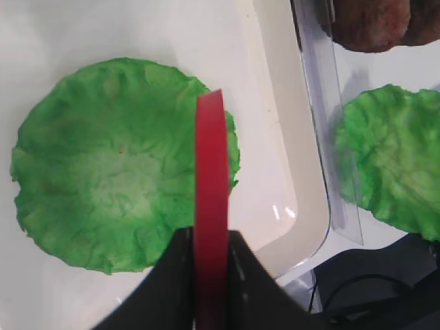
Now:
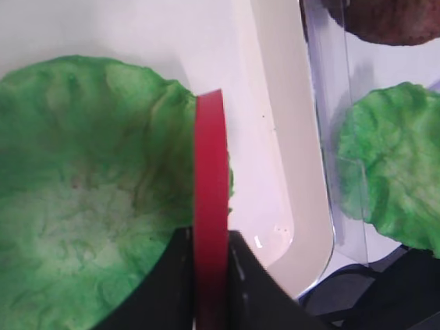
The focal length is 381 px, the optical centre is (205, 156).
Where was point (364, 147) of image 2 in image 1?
[359, 140]
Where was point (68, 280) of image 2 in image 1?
[112, 224]
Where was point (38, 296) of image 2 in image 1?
[91, 233]
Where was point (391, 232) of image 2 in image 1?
[386, 218]
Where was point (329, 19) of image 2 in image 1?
[323, 33]
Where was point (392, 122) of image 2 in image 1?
[380, 118]
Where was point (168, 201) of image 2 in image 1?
[188, 170]
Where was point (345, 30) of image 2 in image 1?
[333, 41]
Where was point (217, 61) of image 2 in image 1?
[230, 65]
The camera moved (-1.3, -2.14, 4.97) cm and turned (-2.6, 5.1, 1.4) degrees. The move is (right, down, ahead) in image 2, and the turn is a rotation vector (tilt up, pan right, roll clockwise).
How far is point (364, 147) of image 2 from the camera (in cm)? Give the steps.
Match in image 1: (359, 140)
Lens distortion: small
With the camera's turn undone = (359, 140) rotated by (2.6, -5.1, -1.4) degrees = (321, 120)
Parallax in x = 321 − 364 = -43 px
Pixels from centre = 321 − 205 = 116 px
Depth = (focal length × move right − pixels from centre × move ahead) ÷ parallax = (381 × (-1.3) − 116 × 4.97) ÷ (-43) = (-495.3 − 576.52) ÷ (-43) = -1071.82 ÷ (-43) = 24.9 cm
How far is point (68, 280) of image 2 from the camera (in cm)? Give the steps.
Match in image 1: (112, 224)
Lens distortion: small
With the camera's turn undone = (112, 224) rotated by (2.6, -5.1, -1.4) degrees = (78, 211)
Parallax in y = 211 − 280 = -69 px
Pixels from centre = 211 − 156 = 55 px
Depth = (focal length × move down − pixels from centre × move ahead) ÷ parallax = (381 × (-2.14) − 55 × 4.97) ÷ (-69) = (-815.34 − 273.35) ÷ (-69) = -1088.69 ÷ (-69) = 15.8 cm
